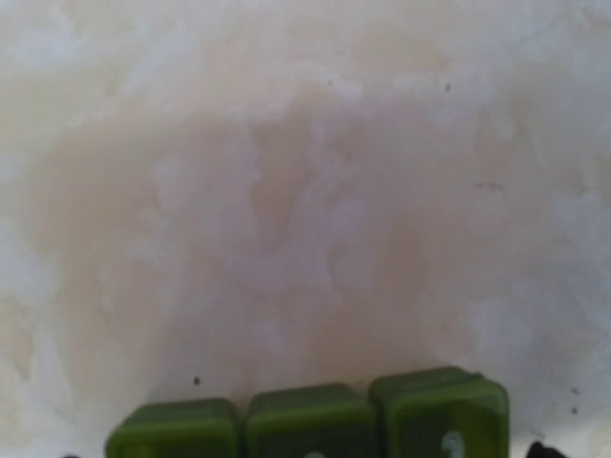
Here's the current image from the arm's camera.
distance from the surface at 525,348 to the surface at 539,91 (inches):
2.8
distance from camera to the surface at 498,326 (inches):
4.9
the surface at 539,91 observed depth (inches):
5.0
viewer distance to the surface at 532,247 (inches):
4.9
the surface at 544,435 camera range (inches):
4.9
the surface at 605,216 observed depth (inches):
5.0
